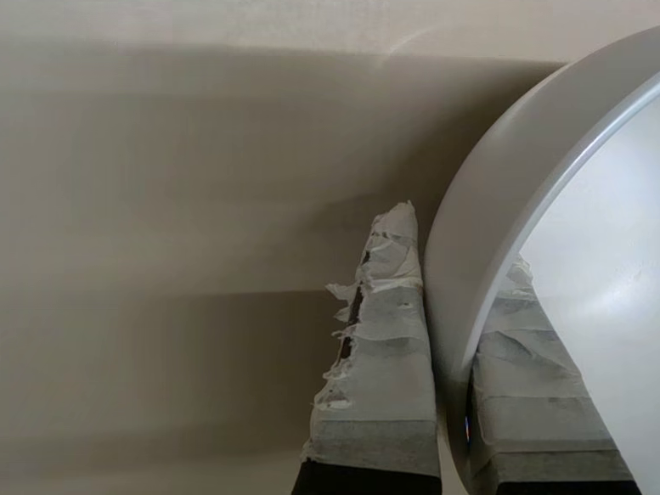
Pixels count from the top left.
Looking through the camera, the spot at pixel (156, 418) is about 7.2 in away.
The straight-line distance between the spot at pixel (122, 334) and the spot at pixel (194, 446) is 2.0 in.
In camera coordinates, the spot at pixel (119, 413) has a depth of 7.1 in.
Looking through the camera, the spot at pixel (35, 477) is about 7.3 in away.
The picture puts the spot at pixel (194, 446) at a depth of 7.5 in.
